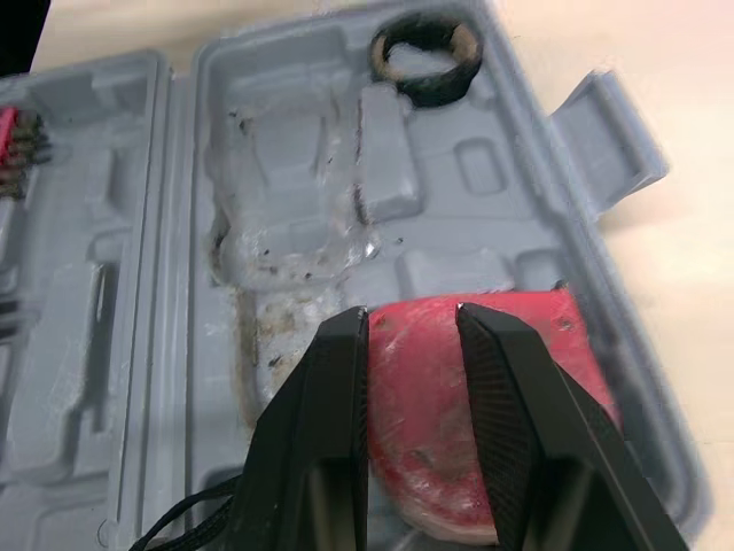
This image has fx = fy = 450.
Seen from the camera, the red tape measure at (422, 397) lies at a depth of 97 millimeters.
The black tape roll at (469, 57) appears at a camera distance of 173 millimeters.
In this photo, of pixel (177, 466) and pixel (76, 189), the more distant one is pixel (76, 189).
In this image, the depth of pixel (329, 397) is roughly 68 millimeters.
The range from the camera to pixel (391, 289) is 134 millimeters.
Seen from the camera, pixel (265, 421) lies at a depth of 67 millimeters.
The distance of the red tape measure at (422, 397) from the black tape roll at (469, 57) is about 135 millimeters.
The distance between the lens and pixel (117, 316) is 134 millimeters.
